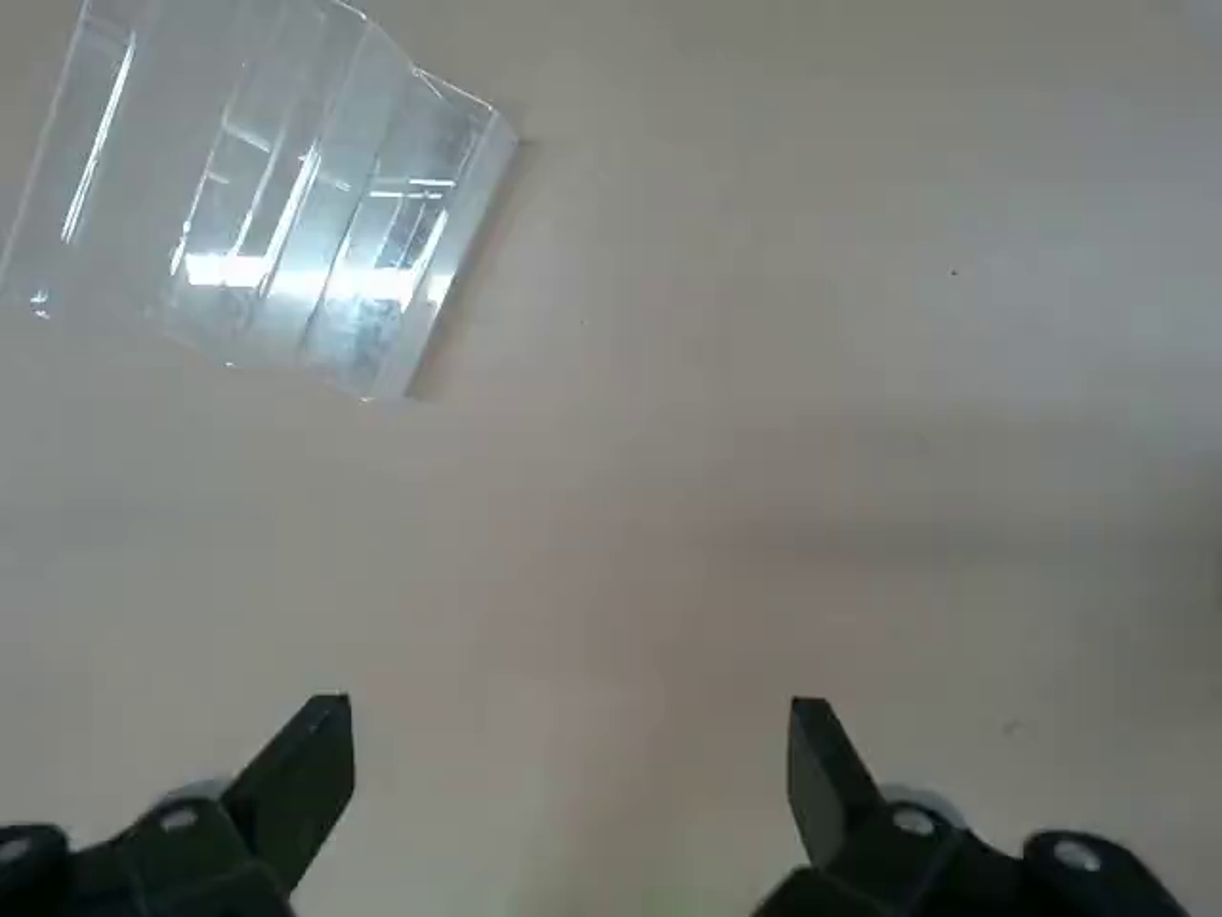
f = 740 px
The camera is 62.0 cm above the table.
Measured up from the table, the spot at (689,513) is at 0.0 cm.
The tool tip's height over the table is 47.5 cm.
